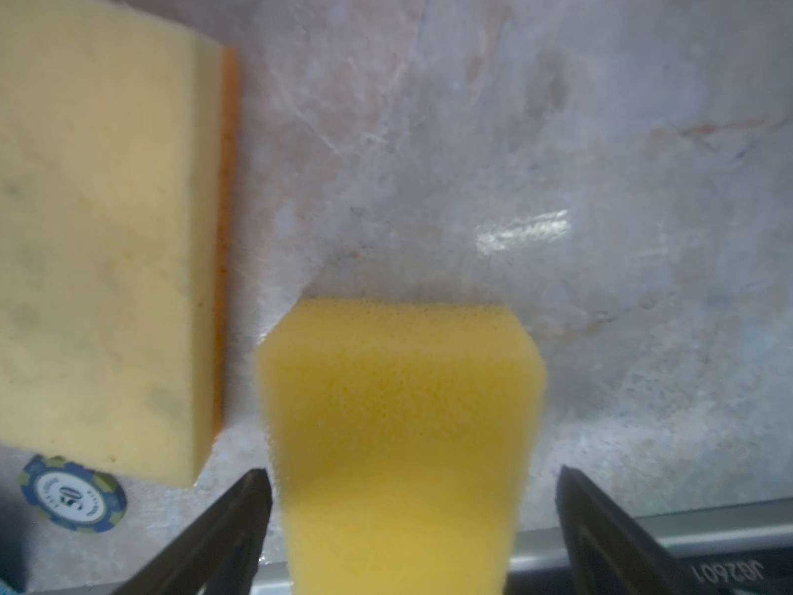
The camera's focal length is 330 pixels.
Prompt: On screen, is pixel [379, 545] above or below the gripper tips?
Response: below

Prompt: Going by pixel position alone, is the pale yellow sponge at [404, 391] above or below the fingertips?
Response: above

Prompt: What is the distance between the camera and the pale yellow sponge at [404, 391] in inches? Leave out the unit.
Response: 3

